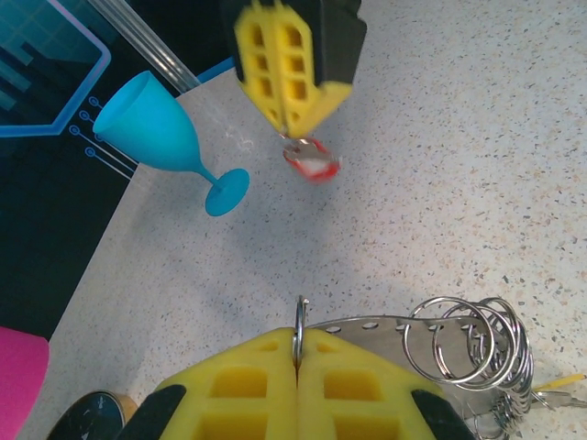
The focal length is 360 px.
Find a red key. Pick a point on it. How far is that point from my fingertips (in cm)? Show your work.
Where the fingertips would meet: pixel (298, 350), depth ≈ 9.3 cm
Red key: pixel (312, 162), depth ≈ 20.4 cm
Ahead = object depth - fingertip depth = 20.4 - 9.3 = 11.1 cm
Right of the fingertips ≈ 0.9 cm
Down from the fingertips ≈ -6.7 cm
Distance = sqrt(ahead^2 + right^2 + down^2) = sqrt(11.1^2 + 0.9^2 + (-6.7)^2) = 13.0 cm
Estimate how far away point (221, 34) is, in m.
0.722
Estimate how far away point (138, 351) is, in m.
0.404
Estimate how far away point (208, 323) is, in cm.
36.5
